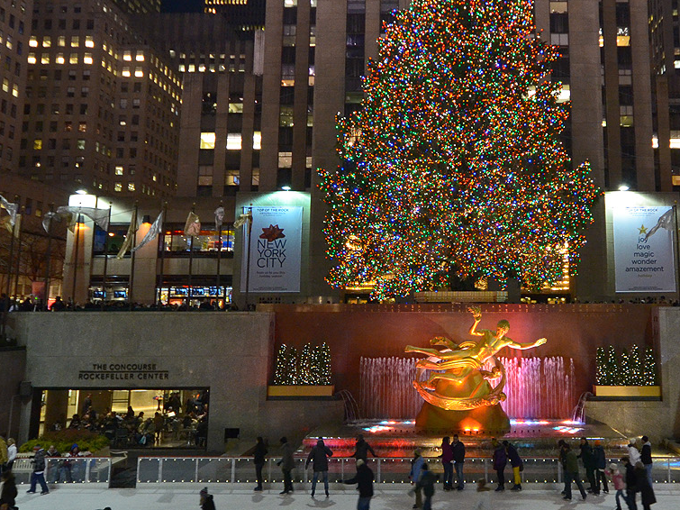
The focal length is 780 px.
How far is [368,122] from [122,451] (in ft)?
58.9

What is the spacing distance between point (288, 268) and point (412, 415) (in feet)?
39.7

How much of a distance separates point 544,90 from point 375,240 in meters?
11.3

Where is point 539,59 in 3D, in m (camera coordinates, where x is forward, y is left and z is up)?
(36.21, -9.61, 9.43)

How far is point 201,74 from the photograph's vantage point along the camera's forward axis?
7542 centimetres

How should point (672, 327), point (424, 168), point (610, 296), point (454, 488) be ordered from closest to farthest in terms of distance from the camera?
1. point (454, 488)
2. point (672, 327)
3. point (424, 168)
4. point (610, 296)

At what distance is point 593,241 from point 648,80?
16579 mm

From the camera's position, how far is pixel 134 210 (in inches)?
1543

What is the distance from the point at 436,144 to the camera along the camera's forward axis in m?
35.7

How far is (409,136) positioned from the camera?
119ft

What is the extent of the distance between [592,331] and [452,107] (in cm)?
1200

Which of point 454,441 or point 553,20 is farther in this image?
point 553,20

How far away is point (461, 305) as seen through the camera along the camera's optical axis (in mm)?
34229

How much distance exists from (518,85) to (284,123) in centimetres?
2865

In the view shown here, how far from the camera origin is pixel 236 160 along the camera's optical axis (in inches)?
2866

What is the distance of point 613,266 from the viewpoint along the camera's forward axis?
1678 inches

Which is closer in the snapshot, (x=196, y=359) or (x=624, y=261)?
(x=196, y=359)

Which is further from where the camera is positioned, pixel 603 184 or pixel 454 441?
pixel 603 184

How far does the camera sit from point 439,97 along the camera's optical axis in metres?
35.9

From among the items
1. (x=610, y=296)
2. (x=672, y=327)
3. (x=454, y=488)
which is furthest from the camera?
(x=610, y=296)

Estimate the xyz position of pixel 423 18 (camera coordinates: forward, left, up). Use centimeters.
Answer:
(3625, -400, 1129)

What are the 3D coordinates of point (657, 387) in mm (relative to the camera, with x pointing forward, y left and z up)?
(30144, -12626, -5265)

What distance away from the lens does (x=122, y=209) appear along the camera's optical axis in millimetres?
50684
